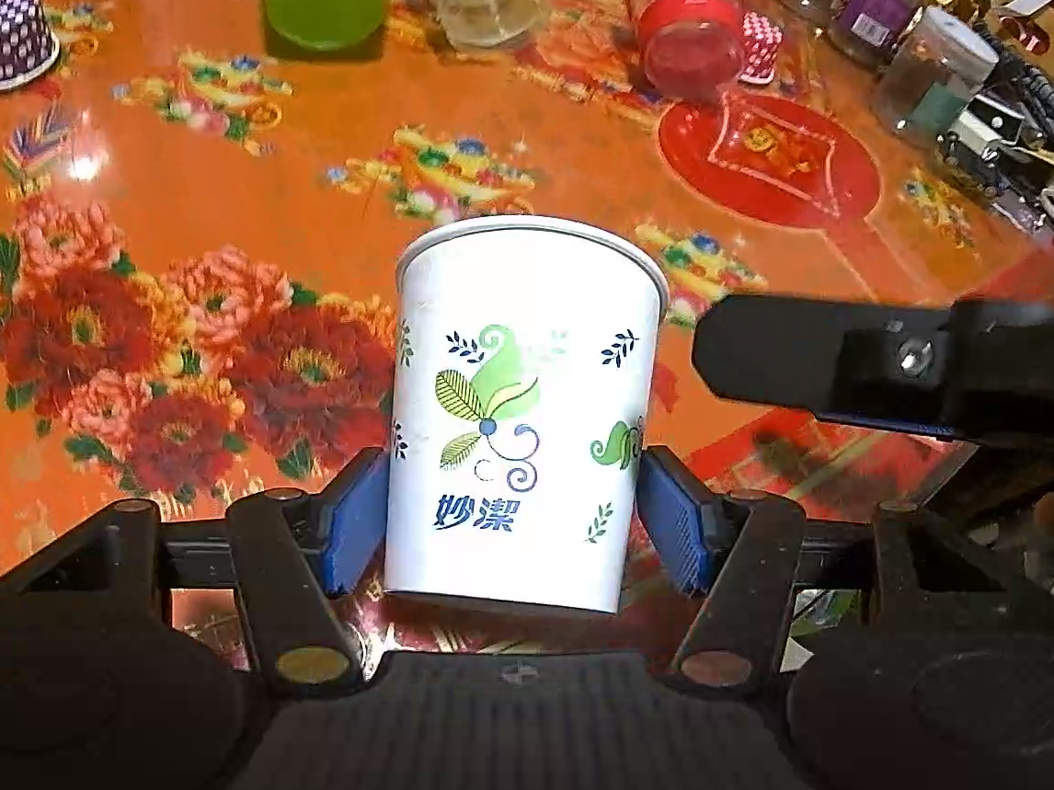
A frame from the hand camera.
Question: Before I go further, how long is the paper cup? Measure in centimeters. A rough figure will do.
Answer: 7 cm

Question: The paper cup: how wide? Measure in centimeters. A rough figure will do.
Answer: 5 cm

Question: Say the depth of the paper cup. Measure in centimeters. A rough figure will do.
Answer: 13 cm

